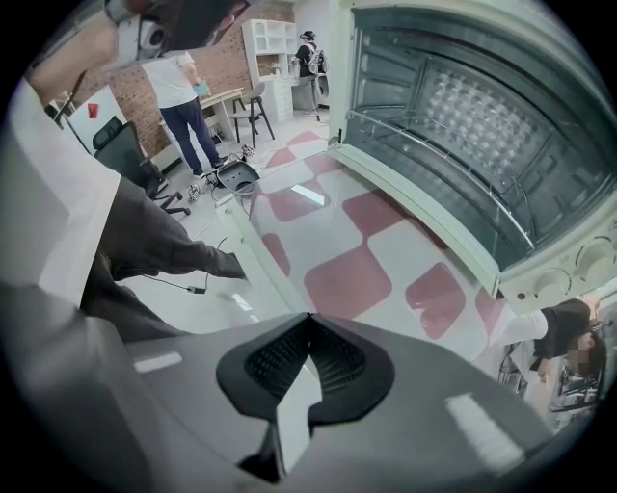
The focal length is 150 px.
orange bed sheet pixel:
not in the image
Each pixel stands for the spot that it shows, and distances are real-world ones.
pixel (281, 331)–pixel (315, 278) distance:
86 mm
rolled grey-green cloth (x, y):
rolled grey-green cloth not visible
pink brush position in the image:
no pink brush in this image
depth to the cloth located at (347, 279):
156 mm
